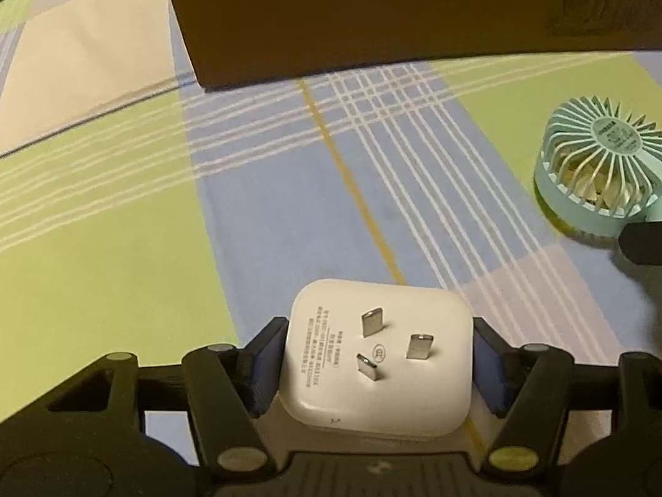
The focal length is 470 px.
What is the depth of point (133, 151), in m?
0.228
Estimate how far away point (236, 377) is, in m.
0.098
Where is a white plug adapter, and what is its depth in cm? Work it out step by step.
Position in the image: (360, 367)
Opposite edges: (285, 350), (472, 368)
Size in pixels = sqrt((472 - 285)^2 + (368 - 350)^2) = 188 px
Real size ≈ 5.5 cm
Depth = focal length * real size / size in pixels = 470 * 5.5 / 188 = 13.8 cm
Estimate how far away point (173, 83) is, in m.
0.254
